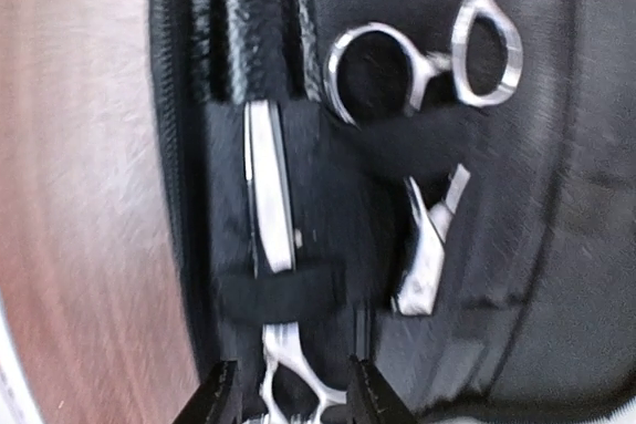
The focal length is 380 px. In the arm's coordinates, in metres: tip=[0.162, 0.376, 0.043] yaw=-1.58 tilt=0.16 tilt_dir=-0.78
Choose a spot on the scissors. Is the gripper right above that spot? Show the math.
Scissors: pixel (477, 4)
Spot straight below the gripper: (287, 341)
Gap right in the picture ~ 0.050 m
Gap up in the picture ~ 0.096 m
Picture right, in the arm's axes = (cos(yaw), sin(yaw)) = (cos(-1.58), sin(-1.58)) = (-0.009, -1.000)
Picture up, in the arm's axes = (-sin(yaw), cos(yaw)) = (1.000, -0.009)
Move = gap right * picture right + gap up * picture up = 0.050 * (-0.009, -1.000) + 0.096 * (1.000, -0.009) = (0.096, -0.051) m
New position = tip + move = (0.162, 0.376) + (0.096, -0.051) = (0.258, 0.325) m
Distance to move = sqrt(0.096**2 + (-0.051)**2) = 0.109 m
Lined up (within 0.02 m)? 0.109 >= 0.02, so no
